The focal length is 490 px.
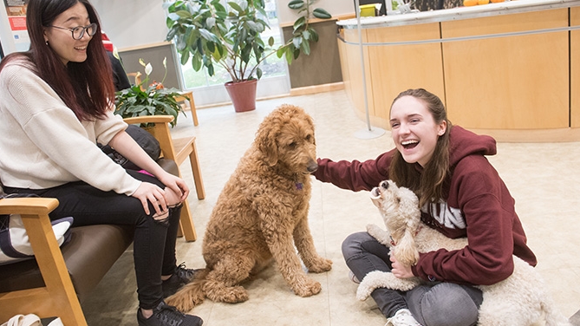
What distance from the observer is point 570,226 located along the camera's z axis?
2.62m

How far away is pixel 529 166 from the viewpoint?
141 inches

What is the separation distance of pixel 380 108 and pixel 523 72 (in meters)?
1.53

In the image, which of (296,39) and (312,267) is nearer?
(312,267)

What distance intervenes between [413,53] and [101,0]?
18.1 ft

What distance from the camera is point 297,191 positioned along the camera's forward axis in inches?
91.0

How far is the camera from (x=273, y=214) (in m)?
2.26

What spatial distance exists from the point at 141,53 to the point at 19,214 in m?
6.83

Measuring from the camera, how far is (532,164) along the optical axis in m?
3.61

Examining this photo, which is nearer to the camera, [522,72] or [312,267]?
[312,267]

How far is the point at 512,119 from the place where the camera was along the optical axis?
410 cm

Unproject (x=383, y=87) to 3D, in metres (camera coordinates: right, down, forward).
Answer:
(0.94, -0.76, 4.94)

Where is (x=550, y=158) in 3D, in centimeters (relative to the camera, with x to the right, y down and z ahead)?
(197, -4, 369)

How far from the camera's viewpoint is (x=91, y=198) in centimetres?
204

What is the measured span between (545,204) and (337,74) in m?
5.56

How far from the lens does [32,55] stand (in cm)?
195

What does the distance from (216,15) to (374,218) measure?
528 centimetres

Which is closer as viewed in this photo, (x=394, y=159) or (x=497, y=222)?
(x=497, y=222)

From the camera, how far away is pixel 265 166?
228cm

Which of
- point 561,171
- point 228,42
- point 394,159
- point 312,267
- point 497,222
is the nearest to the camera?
point 497,222

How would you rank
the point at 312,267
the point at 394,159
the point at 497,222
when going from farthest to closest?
the point at 312,267 > the point at 394,159 > the point at 497,222

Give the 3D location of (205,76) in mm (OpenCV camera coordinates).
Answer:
(-1453, -1478, 8497)

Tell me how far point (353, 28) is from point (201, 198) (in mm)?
2681
